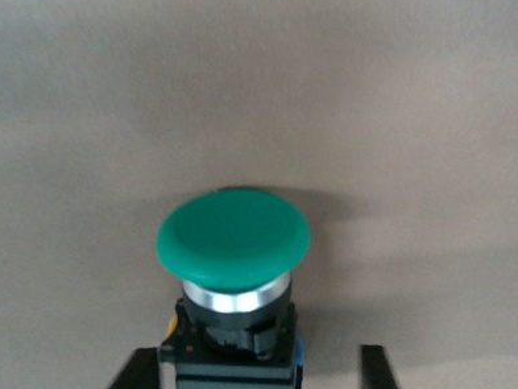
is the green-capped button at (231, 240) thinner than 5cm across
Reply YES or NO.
YES.
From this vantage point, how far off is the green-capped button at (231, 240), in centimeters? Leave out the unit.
12.6
